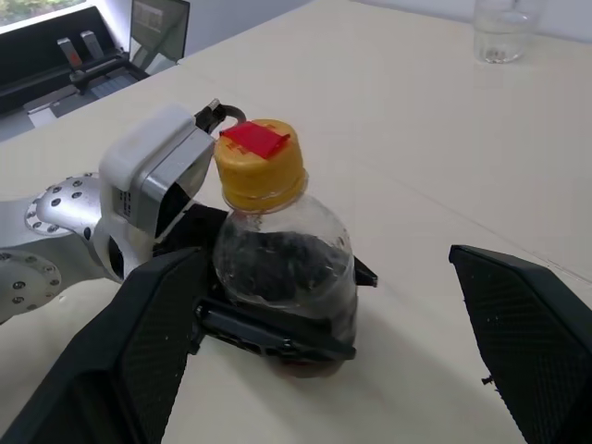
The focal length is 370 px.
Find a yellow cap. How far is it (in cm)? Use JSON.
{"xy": [257, 184], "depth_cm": 11.9}
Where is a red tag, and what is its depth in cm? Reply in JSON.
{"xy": [257, 139], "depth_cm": 11.8}
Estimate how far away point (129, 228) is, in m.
0.156
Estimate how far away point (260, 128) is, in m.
0.122
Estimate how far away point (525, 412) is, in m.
0.072
